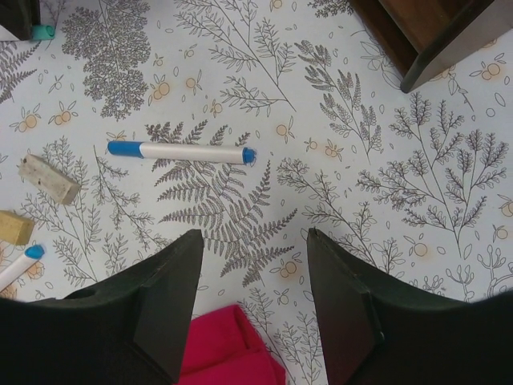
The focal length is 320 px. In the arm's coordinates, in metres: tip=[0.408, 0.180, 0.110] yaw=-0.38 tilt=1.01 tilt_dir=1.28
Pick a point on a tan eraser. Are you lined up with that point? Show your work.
Tan eraser: pixel (12, 227)
Where the gripper would land, going straight down: (273, 236)
Error right in the picture ≈ -0.223 m
Error up in the picture ≈ 0.008 m
Picture right, in the arm's axes = (cos(yaw), sin(yaw)) = (cos(-0.38), sin(-0.38)) = (0.929, -0.371)
Picture up, in the arm's axes = (-sin(yaw), cos(yaw)) = (0.371, 0.929)
Move = error right × picture right + error up × picture up = -0.223 × (0.929, -0.371) + 0.008 × (0.371, 0.929) = (-0.204, 0.090) m
New position = tip + move = (0.408, 0.180) + (-0.204, 0.090) = (0.204, 0.270) m
Length of the move = √((-0.204)² + 0.090²) = 0.223 m
Lined up (within 0.02 m)? 0.223 ≥ 0.02, so no
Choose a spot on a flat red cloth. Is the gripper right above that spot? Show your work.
Flat red cloth: pixel (228, 353)
Where the gripper would land, going straight down: (273, 236)
Error right in the picture ≈ -0.032 m
Error up in the picture ≈ -0.084 m
Picture right, in the arm's axes = (cos(yaw), sin(yaw)) = (cos(-0.38), sin(-0.38)) = (0.929, -0.371)
Picture up, in the arm's axes = (-sin(yaw), cos(yaw)) = (0.371, 0.929)
Move = error right × picture right + error up × picture up = -0.032 × (0.929, -0.371) + (-0.084) × (0.371, 0.929) = (-0.061, -0.066) m
New position = tip + move = (0.408, 0.180) + (-0.061, -0.066) = (0.347, 0.114) m
Length of the move = √((-0.061)² + (-0.066)²) = 0.090 m
Lined up (within 0.02 m)? 0.090 ≥ 0.02, so no
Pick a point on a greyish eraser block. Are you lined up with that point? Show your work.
Greyish eraser block: pixel (50, 178)
Where the gripper would land, going straight down: (273, 236)
Error right in the picture ≈ -0.188 m
Error up in the picture ≈ 0.049 m
Picture right, in the arm's axes = (cos(yaw), sin(yaw)) = (cos(-0.38), sin(-0.38)) = (0.929, -0.371)
Picture up, in the arm's axes = (-sin(yaw), cos(yaw)) = (0.371, 0.929)
Move = error right × picture right + error up × picture up = -0.188 × (0.929, -0.371) + 0.049 × (0.371, 0.929) = (-0.156, 0.115) m
New position = tip + move = (0.408, 0.180) + (-0.156, 0.115) = (0.252, 0.295) m
Length of the move = √((-0.156)² + 0.115²) = 0.194 m
Lined up (within 0.02 m)? 0.194 ≥ 0.02, so no
